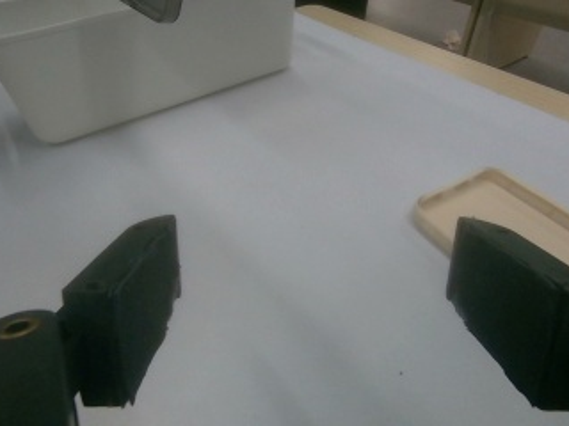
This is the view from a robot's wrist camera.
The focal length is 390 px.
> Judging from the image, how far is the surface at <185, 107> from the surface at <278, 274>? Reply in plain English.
The distance of the surface at <185, 107> from the surface at <278, 274> is about 21.6 cm.
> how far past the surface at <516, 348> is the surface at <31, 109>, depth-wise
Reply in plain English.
Measured from the camera, the surface at <31, 109> sits behind the surface at <516, 348> by 22.5 cm.
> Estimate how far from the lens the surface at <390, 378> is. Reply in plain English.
The estimated depth of the surface at <390, 378> from the camera is 18.4 cm.
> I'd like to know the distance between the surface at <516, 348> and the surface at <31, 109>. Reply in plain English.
A straight line from the surface at <516, 348> to the surface at <31, 109> would be 35.0 cm long.
